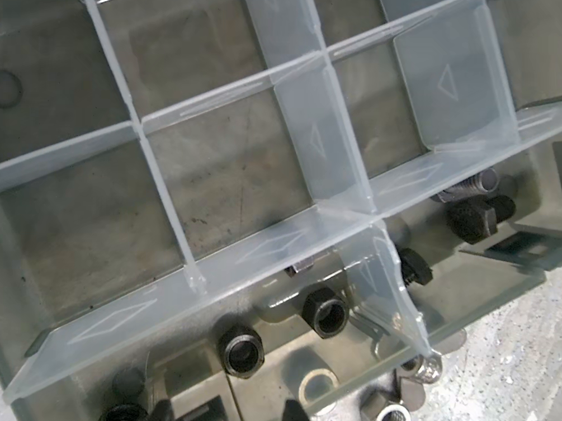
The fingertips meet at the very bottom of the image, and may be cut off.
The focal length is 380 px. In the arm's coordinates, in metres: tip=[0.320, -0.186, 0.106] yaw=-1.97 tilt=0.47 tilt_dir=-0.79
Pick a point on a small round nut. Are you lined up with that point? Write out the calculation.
Small round nut: at (386, 417)
Spot straight below the gripper: (186, 303)
Offset right in the image ≈ 0.114 m
Offset up in the image ≈ -0.069 m
Image right, in the arm's axes = (cos(yaw), sin(yaw)) = (cos(-1.97), sin(-1.97)) = (-0.389, -0.921)
Image up, in the arm's axes = (-sin(yaw), cos(yaw)) = (0.921, -0.389)
Move = offset right * image right + offset up * image up = 0.114 * (-0.389, -0.921) + (-0.069) * (0.921, -0.389) = (-0.108, -0.078) m
Goal = tip + move = (0.320, -0.186) + (-0.108, -0.078) = (0.212, -0.264) m
Distance to move = sqrt((-0.108)^2 + (-0.078)^2) = 0.133 m
Lined up (within 0.02 m)? 0.133 >= 0.02, so no
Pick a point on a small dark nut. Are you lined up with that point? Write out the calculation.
Small dark nut: at (121, 420)
Spot straight below the gripper: (186, 303)
Offset right in the image ≈ -0.031 m
Offset up in the image ≈ -0.045 m
Image right, in the arm's axes = (cos(yaw), sin(yaw)) = (cos(-1.97), sin(-1.97)) = (-0.389, -0.921)
Image up, in the arm's axes = (-sin(yaw), cos(yaw)) = (0.921, -0.389)
Move = offset right * image right + offset up * image up = -0.031 * (-0.389, -0.921) + (-0.045) * (0.921, -0.389) = (-0.029, 0.046) m
Goal = tip + move = (0.320, -0.186) + (-0.029, 0.046) = (0.291, -0.140) m
Distance to move = sqrt((-0.029)^2 + 0.046^2) = 0.054 m
Lined up (within 0.02 m)? 0.054 >= 0.02, so no
